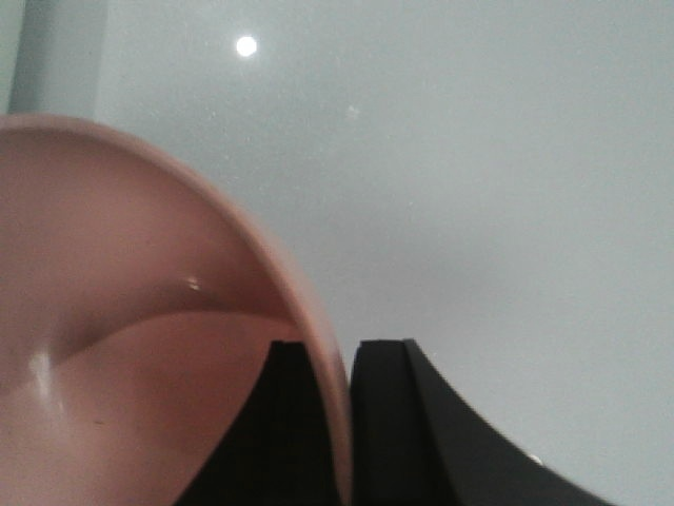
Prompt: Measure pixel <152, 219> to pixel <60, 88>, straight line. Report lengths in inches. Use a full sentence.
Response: Going straight from pixel <152, 219> to pixel <60, 88> covers 6.3 in.

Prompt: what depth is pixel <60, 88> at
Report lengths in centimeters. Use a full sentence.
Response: Measured from the camera, pixel <60, 88> is 25.8 cm away.

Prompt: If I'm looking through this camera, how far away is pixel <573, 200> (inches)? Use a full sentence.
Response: The range from the camera to pixel <573, 200> is 8.8 in.

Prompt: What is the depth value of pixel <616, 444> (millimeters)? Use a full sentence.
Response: Pixel <616, 444> appears at a camera distance of 208 mm.

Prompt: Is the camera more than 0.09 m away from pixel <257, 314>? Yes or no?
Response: yes

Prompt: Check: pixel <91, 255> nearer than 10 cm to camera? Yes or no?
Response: no

